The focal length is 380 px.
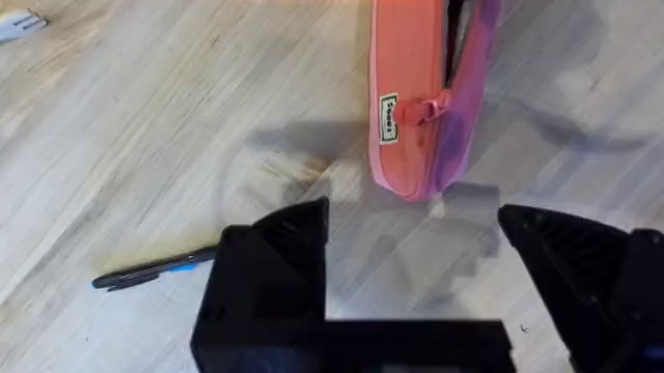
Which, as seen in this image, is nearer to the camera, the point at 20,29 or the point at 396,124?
the point at 396,124

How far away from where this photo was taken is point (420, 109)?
0.772 ft

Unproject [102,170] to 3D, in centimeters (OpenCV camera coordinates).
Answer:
(-20.2, -1.8, 33.6)

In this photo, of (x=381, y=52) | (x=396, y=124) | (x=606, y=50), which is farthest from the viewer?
(x=606, y=50)

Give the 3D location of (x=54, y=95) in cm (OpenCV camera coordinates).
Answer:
(-24.4, -8.4, 33.5)

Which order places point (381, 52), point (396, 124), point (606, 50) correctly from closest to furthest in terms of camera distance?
point (396, 124) < point (381, 52) < point (606, 50)

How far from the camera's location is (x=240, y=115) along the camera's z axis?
0.331 metres

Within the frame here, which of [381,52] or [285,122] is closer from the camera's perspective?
[381,52]

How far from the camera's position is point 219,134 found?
0.332 m

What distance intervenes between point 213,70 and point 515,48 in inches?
10.23

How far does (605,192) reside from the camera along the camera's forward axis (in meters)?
0.323

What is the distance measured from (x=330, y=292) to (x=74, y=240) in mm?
235

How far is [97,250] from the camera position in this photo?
34.0 centimetres

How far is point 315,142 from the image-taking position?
329 millimetres

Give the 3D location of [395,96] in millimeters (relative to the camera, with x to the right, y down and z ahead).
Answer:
(47, -66, 267)

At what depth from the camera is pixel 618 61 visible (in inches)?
12.54

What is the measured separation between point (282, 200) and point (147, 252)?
0.130m

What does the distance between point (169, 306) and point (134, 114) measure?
0.569ft

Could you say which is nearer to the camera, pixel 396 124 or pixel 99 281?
pixel 396 124

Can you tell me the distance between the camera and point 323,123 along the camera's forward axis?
1.078ft

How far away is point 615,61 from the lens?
31.9 centimetres

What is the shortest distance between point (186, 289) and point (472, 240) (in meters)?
0.257

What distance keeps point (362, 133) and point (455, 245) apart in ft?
0.416
